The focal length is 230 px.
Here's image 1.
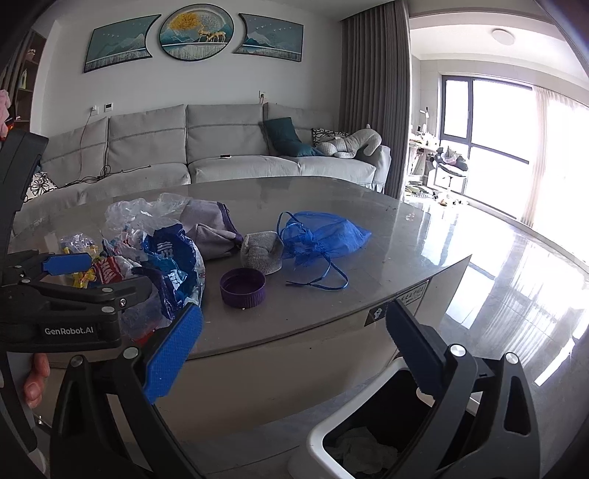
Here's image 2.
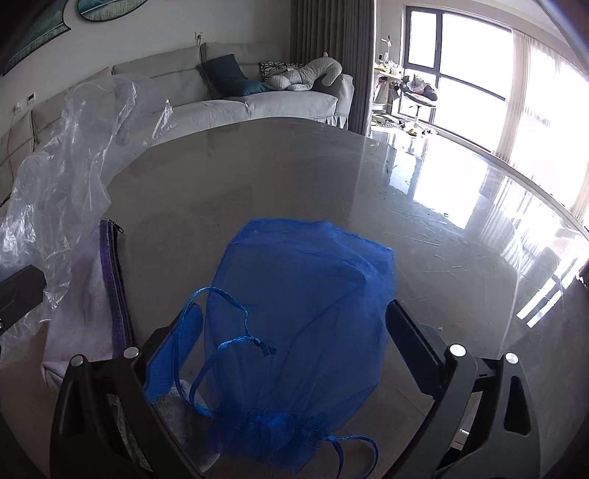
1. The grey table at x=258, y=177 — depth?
Somewhere near 0.29 m.
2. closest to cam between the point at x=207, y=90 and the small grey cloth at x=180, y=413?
Pretty sure it's the small grey cloth at x=180, y=413.
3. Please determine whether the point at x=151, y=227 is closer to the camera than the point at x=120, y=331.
No
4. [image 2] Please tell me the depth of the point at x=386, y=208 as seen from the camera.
Depth: 0.24 m.
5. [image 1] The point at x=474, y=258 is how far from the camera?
Depth: 1.25 m.
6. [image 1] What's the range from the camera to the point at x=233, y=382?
Roughly 0.19 m from the viewpoint.
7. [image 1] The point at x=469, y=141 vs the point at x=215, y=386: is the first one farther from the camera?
Yes
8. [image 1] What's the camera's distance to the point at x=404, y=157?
Close to 1.94 m.
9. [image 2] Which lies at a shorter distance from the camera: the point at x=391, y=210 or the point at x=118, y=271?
The point at x=118, y=271 is nearer the lens.
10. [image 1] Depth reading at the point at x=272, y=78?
It's 2.01 m away.
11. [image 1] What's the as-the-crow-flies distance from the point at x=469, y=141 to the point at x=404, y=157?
Roughly 2.16 m in a straight line.
